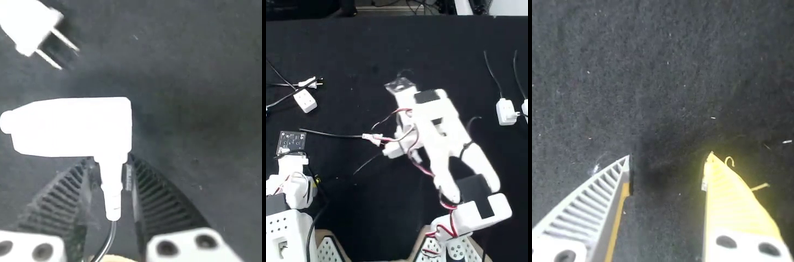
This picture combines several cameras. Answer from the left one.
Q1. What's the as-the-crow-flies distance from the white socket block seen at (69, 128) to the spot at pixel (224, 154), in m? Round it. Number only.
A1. 0.10

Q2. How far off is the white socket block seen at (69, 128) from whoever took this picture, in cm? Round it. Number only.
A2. 11

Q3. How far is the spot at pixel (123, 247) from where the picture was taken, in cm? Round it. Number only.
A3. 21

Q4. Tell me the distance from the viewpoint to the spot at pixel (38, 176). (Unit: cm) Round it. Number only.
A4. 17

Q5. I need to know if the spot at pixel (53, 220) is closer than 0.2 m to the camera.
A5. Yes

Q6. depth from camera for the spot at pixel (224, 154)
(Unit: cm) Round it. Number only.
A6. 15

